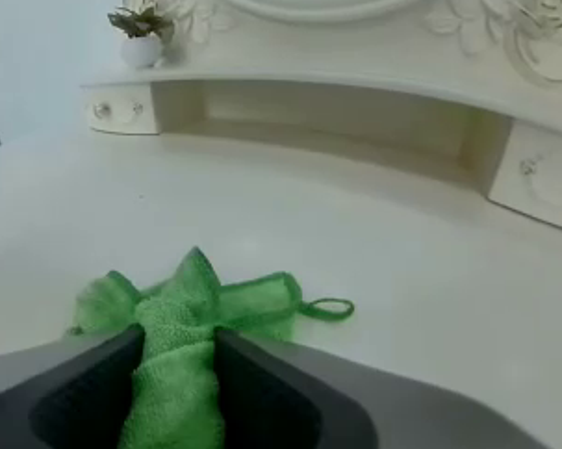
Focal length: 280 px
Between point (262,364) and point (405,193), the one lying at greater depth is point (405,193).
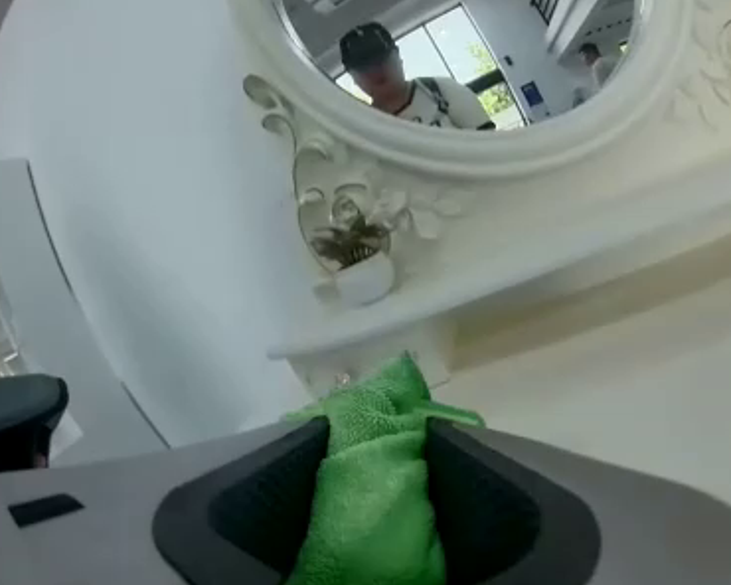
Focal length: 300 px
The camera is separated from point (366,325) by twenty-seven centimetres.
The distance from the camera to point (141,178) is fifty-three centimetres.
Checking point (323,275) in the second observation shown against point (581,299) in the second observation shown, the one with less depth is point (581,299) in the second observation shown.
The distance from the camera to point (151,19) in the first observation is thirty centimetres.
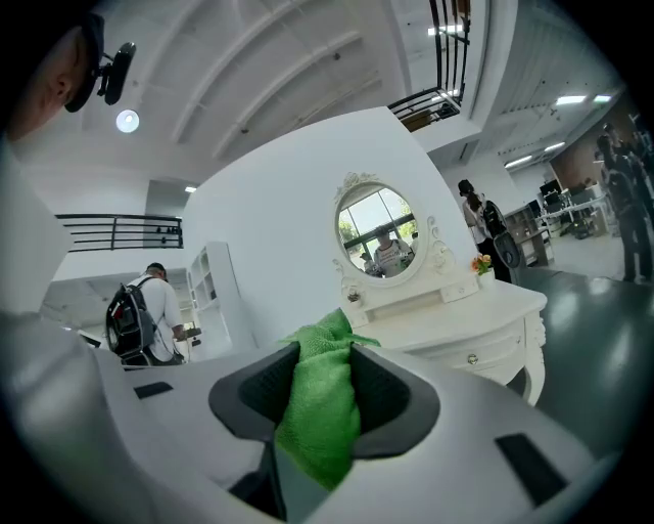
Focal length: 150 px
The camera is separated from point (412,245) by seventy-nine centimetres.
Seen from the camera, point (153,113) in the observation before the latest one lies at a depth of forty-five centimetres.
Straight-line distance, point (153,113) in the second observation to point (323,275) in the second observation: forty-seven centimetres.
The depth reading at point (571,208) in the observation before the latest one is twenty-seven centimetres.
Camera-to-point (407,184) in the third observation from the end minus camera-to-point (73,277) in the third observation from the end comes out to thirteen centimetres.
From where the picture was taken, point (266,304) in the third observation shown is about one hundred thirty-five centimetres away.
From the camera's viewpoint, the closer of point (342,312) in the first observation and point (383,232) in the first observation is point (342,312) in the first observation.
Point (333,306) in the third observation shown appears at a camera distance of one hundred three centimetres.
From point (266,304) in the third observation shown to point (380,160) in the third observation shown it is one hundred forty-five centimetres.
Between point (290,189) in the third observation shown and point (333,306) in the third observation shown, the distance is ninety-six centimetres.
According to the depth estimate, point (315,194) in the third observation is one hundred four centimetres from the camera.
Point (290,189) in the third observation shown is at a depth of one hundred fifteen centimetres.
